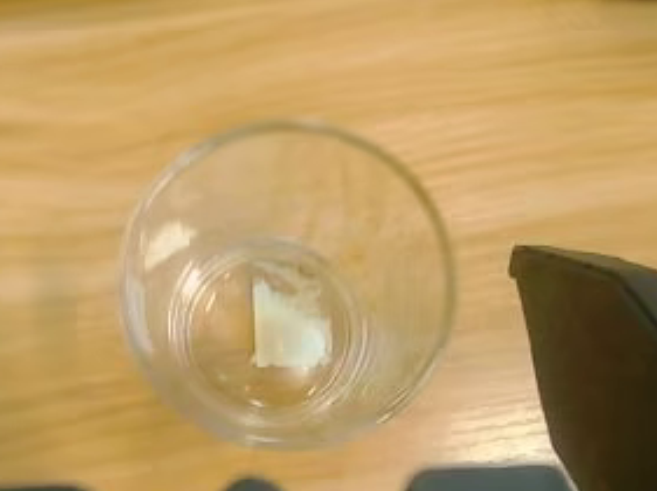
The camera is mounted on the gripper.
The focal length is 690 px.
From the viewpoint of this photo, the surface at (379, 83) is 25.6 cm away.
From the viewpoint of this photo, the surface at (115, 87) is 24.2 cm away.
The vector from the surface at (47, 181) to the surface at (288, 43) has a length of 9.7 cm.
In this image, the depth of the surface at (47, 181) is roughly 23.0 cm.
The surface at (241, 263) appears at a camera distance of 23.1 cm.
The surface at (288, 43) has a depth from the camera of 25.5 cm.
